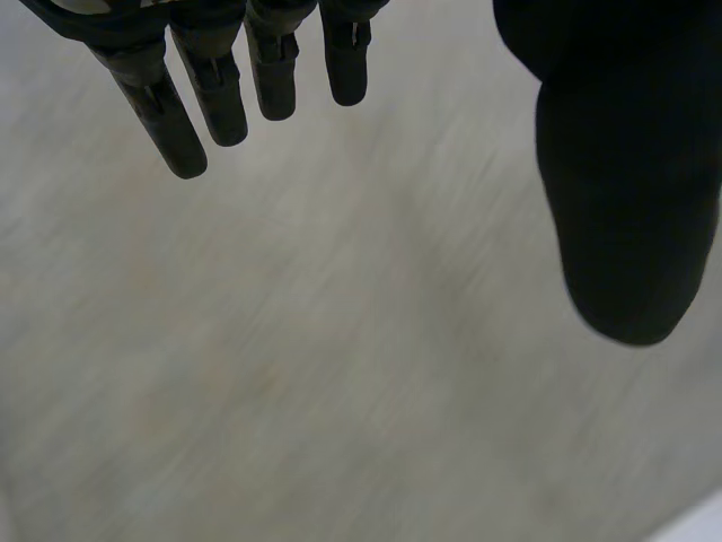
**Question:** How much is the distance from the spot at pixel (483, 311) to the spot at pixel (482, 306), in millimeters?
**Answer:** Around 7 mm.

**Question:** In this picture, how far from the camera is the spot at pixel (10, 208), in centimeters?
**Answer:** The depth is 55.9 cm.

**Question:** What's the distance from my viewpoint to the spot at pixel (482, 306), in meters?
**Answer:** 0.635 m, roughly.

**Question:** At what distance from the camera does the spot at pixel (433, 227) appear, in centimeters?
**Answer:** 65.2 cm or so.

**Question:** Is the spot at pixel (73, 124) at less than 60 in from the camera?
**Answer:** Yep

